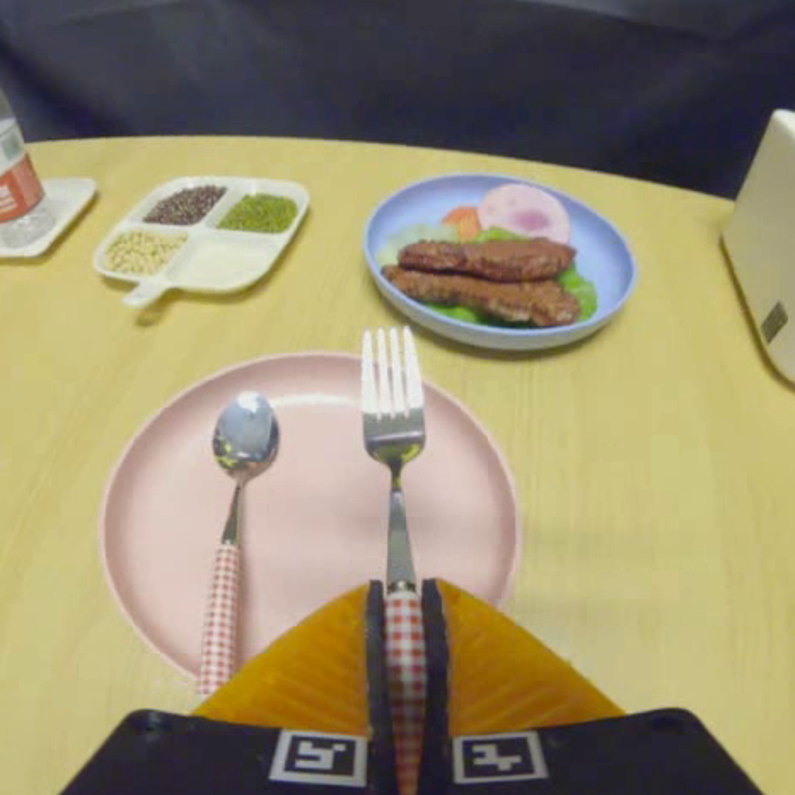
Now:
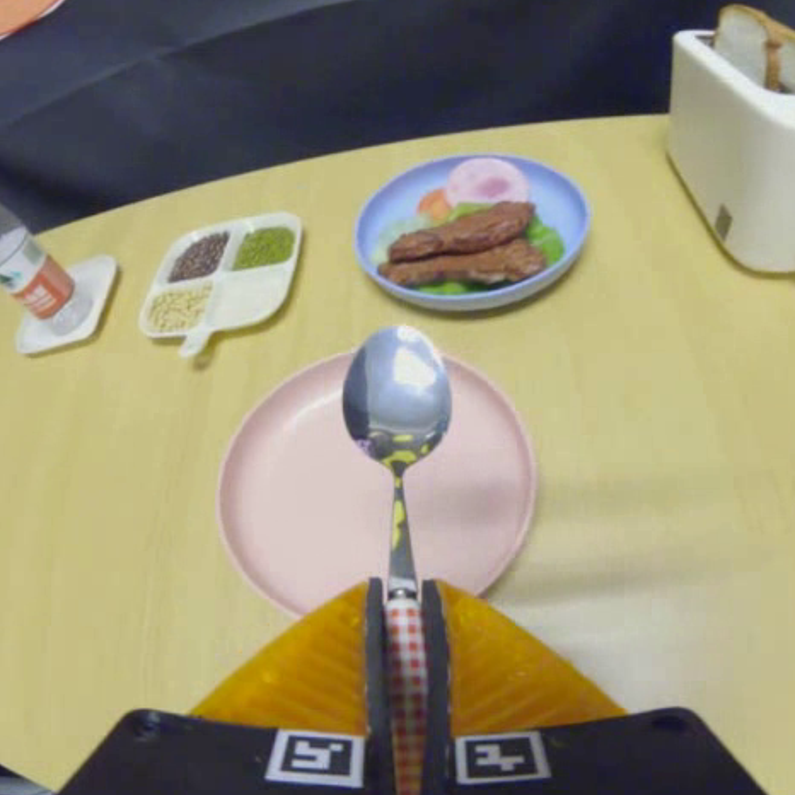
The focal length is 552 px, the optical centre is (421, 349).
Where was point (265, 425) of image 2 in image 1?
[196, 409]
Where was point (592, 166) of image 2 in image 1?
[639, 228]
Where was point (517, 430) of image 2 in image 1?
[503, 486]
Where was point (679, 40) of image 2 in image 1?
[779, 118]
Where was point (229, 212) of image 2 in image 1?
[234, 169]
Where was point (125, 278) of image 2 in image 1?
[98, 206]
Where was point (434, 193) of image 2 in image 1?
[465, 208]
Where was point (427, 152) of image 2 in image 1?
[467, 165]
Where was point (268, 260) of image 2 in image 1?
[259, 228]
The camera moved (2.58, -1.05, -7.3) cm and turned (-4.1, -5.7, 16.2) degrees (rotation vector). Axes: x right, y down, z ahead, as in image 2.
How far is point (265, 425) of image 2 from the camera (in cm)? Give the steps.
Same point in image 1: (196, 409)
Lens distortion: too large to triangulate
Estimated depth ≈ 36.5 cm
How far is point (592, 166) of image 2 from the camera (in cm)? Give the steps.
Same point in image 1: (639, 228)
Lens distortion: too large to triangulate
Estimated depth ≈ 54.2 cm
